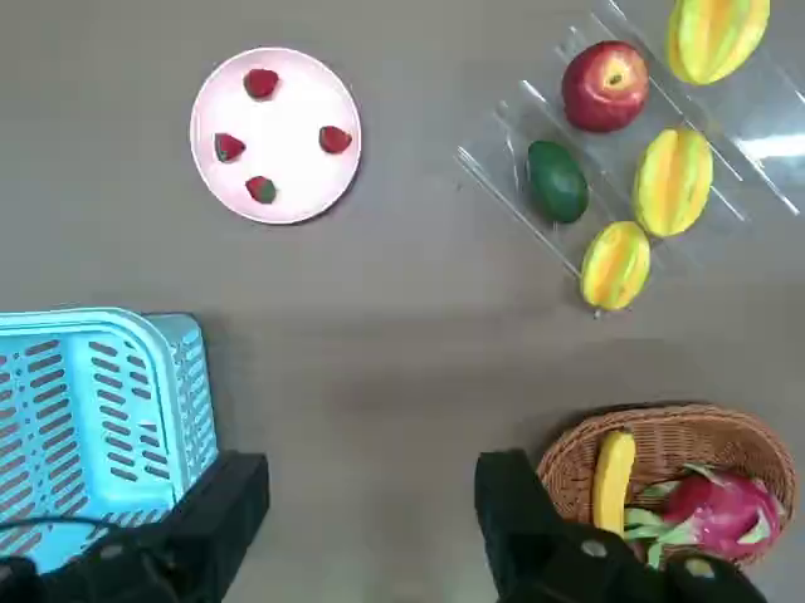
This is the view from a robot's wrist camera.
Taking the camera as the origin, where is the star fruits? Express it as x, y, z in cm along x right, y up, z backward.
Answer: [23.1, 4.7, -54.0]
